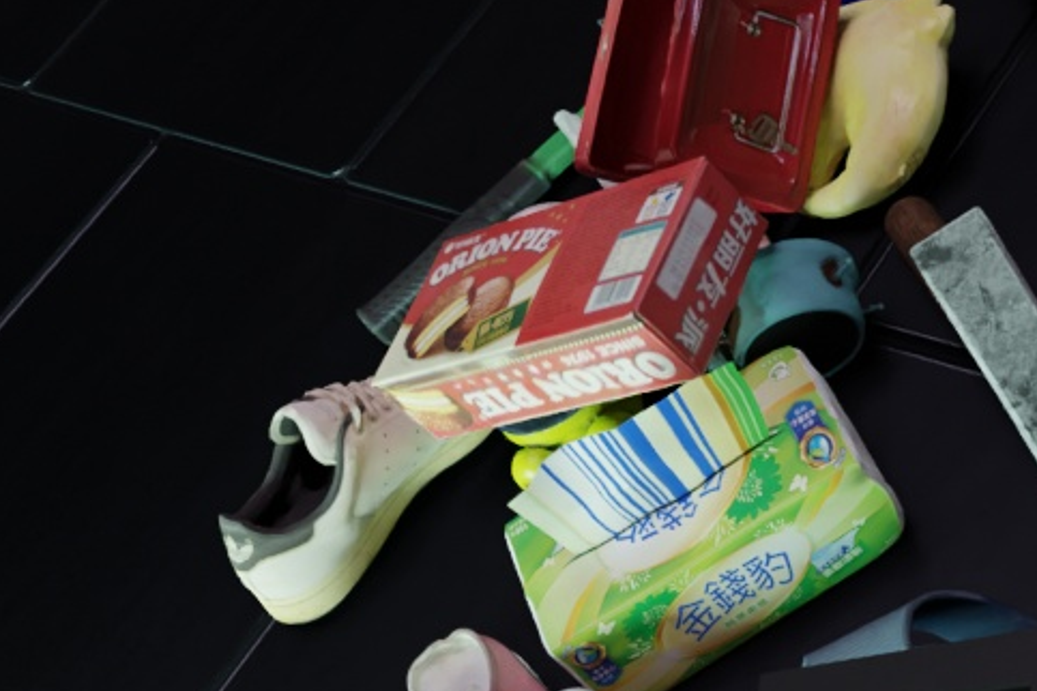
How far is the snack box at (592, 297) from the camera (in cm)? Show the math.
Endpoints: (378, 367), (760, 244)
Actual size ≈ 22.8 cm
Size in the image = √((760 - 378)² + (367 - 244)²) = 401 px
Focal length ≈ 1970 px
Depth = focal length · actual size / size in the image = 1970 · 22.8 / 401 = 112.0 cm
